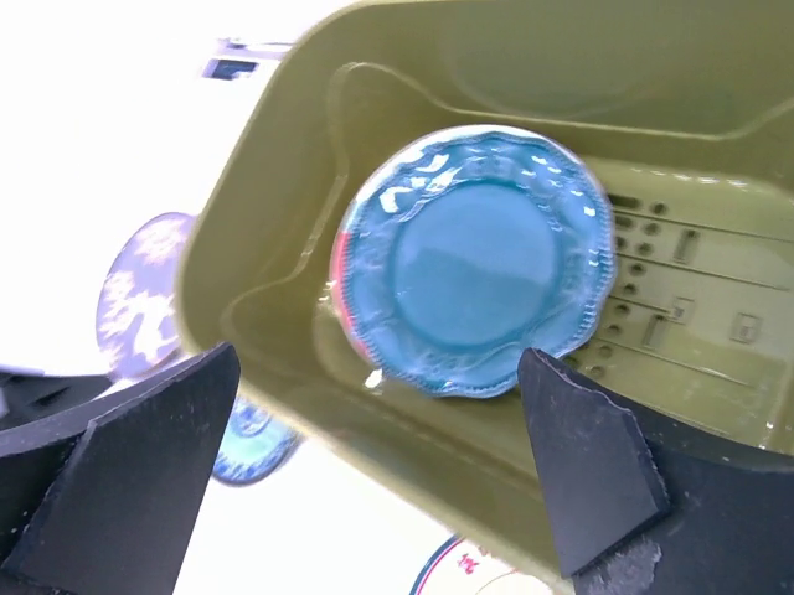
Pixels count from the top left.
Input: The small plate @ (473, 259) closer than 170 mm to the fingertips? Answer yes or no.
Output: No.
